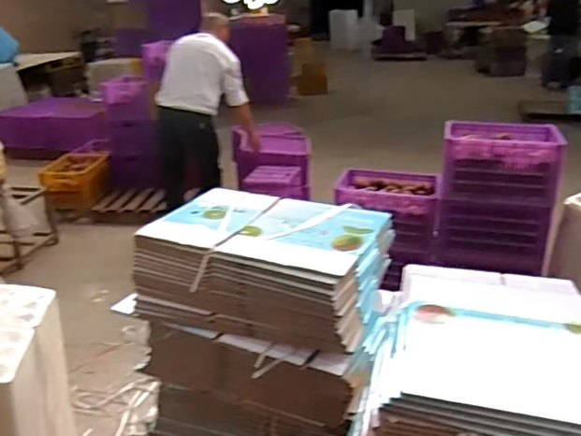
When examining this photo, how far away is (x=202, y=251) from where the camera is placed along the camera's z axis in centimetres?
119.9

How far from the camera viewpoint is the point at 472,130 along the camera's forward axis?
231.5 cm

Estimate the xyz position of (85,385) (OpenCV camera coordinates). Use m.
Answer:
(-0.832, 0.678, 2.315)

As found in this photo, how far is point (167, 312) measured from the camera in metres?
1.266

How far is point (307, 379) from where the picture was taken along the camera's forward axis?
1.169 meters

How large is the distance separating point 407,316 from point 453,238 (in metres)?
1.548

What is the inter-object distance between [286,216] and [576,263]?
1391mm

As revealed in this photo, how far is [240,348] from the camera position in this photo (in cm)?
121.8

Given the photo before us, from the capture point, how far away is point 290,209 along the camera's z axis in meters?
1.395

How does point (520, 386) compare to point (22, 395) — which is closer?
point (520, 386)

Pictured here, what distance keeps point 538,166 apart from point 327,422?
1.451 metres

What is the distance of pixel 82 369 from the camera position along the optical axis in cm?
240.2

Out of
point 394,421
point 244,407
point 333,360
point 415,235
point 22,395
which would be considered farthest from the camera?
point 415,235

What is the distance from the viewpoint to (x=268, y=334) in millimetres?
1190

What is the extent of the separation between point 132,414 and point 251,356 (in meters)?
1.114

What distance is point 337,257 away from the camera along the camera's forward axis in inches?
46.04

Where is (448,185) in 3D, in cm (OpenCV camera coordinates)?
(65.1, -13.3, 234.4)

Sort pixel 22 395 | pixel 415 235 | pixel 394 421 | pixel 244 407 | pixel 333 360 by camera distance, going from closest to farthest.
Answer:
pixel 394 421 < pixel 333 360 < pixel 244 407 < pixel 22 395 < pixel 415 235

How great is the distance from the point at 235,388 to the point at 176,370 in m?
0.150

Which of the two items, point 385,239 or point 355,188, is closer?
point 385,239

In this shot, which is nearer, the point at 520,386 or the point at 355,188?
the point at 520,386

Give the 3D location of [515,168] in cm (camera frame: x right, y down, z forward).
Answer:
(86.6, -18.9, 219.8)

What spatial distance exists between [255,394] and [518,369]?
2.047 feet
